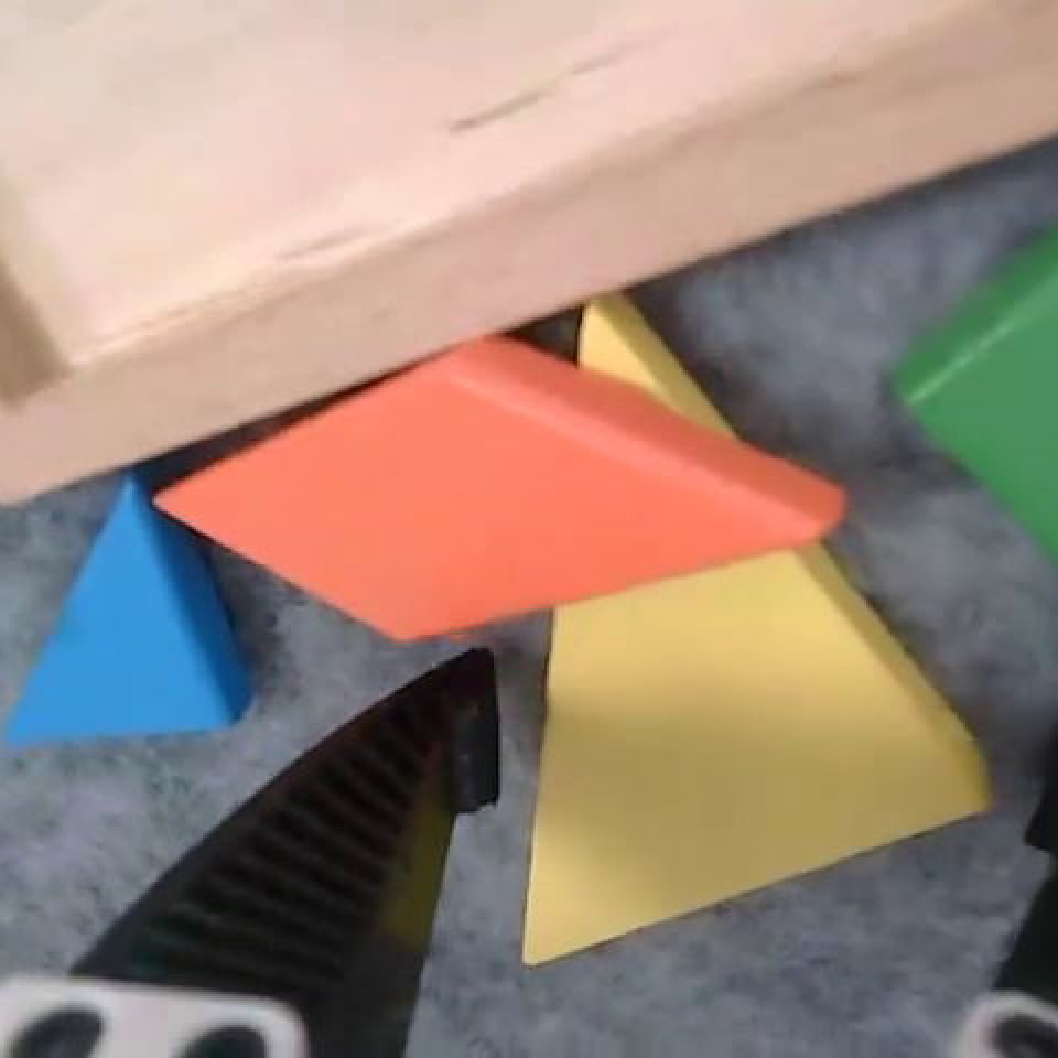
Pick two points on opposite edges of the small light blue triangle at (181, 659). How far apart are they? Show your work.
Real size: about 2.4 cm
Edges: (64, 604), (247, 691)
Apparent size = sqrt((247 - 64)^2 + (691 - 604)^2) = 203 px
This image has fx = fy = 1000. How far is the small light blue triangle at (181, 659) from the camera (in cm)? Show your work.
Depth = focal length * real size / apparent size = 1000 * 2.4 / 203 = 11.8 cm
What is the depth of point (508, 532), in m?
0.10
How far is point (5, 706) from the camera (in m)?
0.14
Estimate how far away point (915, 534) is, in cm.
10.8
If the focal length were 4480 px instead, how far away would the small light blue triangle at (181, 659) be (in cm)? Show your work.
Depth = focal length * real size / apparent size = 4480 * 2.4 / 203 = 53.0 cm
